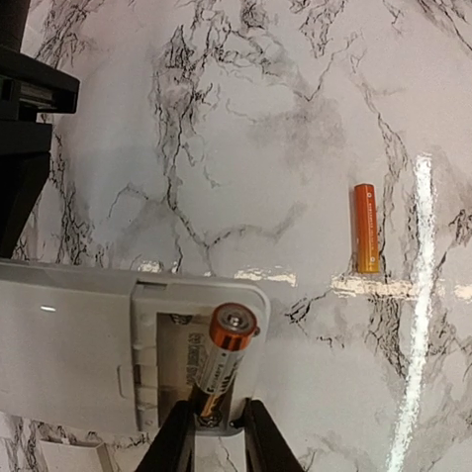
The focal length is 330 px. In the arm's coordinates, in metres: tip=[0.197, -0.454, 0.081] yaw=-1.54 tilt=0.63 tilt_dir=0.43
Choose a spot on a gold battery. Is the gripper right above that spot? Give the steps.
Gold battery: pixel (221, 354)
Going straight down, the gripper lands at: (219, 414)
Offset right in the image: about 0.007 m
Offset up in the image: about 0.024 m
Image right, in the arm's axes = (cos(yaw), sin(yaw)) = (cos(-1.54), sin(-1.54)) = (0.031, -1.000)
Image up, in the arm's axes = (-sin(yaw), cos(yaw)) = (1.000, 0.031)
Move = offset right * image right + offset up * image up = 0.007 * (0.031, -1.000) + 0.024 * (1.000, 0.031) = (0.024, -0.006) m
New position = tip + move = (0.197, -0.454) + (0.024, -0.006) = (0.221, -0.460) m
Length of the move = sqrt(0.024^2 + (-0.006)^2) = 0.025 m
Lined up (within 0.02 m)? 0.025 >= 0.02, so no
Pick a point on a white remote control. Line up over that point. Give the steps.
White remote control: pixel (52, 342)
Going straight down, the gripper lands at: (219, 414)
Offset right in the image: about -0.037 m
Offset up in the image: about 0.024 m
Image right, in the arm's axes = (cos(yaw), sin(yaw)) = (cos(-1.54), sin(-1.54)) = (0.031, -1.000)
Image up, in the arm's axes = (-sin(yaw), cos(yaw)) = (1.000, 0.031)
Move = offset right * image right + offset up * image up = -0.037 * (0.031, -1.000) + 0.024 * (1.000, 0.031) = (0.023, 0.038) m
New position = tip + move = (0.197, -0.454) + (0.023, 0.038) = (0.220, -0.416) m
Length of the move = sqrt(0.023^2 + 0.038^2) = 0.044 m
Lined up to begin with (within 0.02 m)? 0.044 >= 0.02, so no
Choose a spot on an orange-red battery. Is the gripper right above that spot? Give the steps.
Orange-red battery: pixel (366, 229)
Going straight down, the gripper lands at: (219, 414)
Offset right in the image: about 0.055 m
Offset up in the image: about 0.065 m
Image right, in the arm's axes = (cos(yaw), sin(yaw)) = (cos(-1.54), sin(-1.54)) = (0.031, -1.000)
Image up, in the arm's axes = (-sin(yaw), cos(yaw)) = (1.000, 0.031)
Move = offset right * image right + offset up * image up = 0.055 * (0.031, -1.000) + 0.065 * (1.000, 0.031) = (0.067, -0.053) m
New position = tip + move = (0.197, -0.454) + (0.067, -0.053) = (0.264, -0.507) m
Length of the move = sqrt(0.067^2 + (-0.053)^2) = 0.085 m
Lined up (within 0.02 m)? 0.085 >= 0.02, so no
